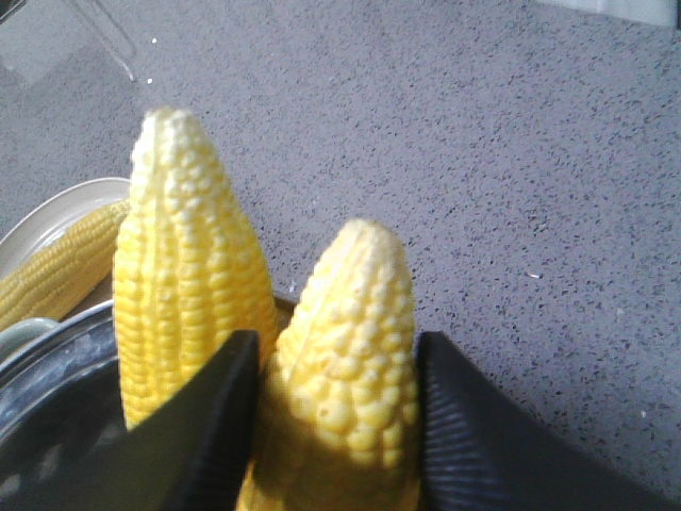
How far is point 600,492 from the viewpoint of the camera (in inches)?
2.45

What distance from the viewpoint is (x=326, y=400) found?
0.102m

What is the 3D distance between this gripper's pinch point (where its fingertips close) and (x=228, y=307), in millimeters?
33

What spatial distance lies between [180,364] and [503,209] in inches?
9.11

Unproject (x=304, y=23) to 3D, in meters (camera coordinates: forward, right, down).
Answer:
(0.515, -0.036, -0.213)

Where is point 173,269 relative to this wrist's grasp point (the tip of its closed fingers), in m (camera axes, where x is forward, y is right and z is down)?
(0.005, -0.040, -0.023)

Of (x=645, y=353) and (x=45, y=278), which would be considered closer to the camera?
(x=645, y=353)

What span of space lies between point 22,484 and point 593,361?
0.820 feet

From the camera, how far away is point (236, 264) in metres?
0.131

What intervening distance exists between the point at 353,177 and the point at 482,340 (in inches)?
5.98

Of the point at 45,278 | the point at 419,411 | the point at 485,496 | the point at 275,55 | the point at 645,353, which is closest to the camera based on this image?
the point at 485,496

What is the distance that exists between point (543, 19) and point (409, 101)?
113mm

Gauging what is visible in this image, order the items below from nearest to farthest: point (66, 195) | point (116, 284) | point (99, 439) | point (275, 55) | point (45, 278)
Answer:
1. point (116, 284)
2. point (99, 439)
3. point (45, 278)
4. point (66, 195)
5. point (275, 55)

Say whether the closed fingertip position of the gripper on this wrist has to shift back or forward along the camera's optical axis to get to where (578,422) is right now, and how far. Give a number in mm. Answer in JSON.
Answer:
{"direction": "forward", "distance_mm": 120}

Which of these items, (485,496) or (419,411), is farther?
(419,411)

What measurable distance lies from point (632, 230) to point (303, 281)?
188 millimetres

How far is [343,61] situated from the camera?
0.457 meters

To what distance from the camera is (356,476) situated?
0.095 meters

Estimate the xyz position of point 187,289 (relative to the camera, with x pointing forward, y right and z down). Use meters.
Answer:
(0.126, -0.037, 0.011)

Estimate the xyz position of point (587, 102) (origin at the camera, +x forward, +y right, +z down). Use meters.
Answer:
(0.331, 0.154, -0.087)

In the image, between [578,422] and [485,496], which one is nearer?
[485,496]

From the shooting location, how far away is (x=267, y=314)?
14.0 cm

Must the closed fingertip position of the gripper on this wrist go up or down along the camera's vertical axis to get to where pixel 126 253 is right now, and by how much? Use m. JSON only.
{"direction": "up", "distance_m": 0.027}

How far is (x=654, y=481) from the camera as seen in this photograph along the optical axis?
214mm

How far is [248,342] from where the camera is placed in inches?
4.20

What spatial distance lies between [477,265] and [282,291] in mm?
124

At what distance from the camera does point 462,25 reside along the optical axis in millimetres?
420
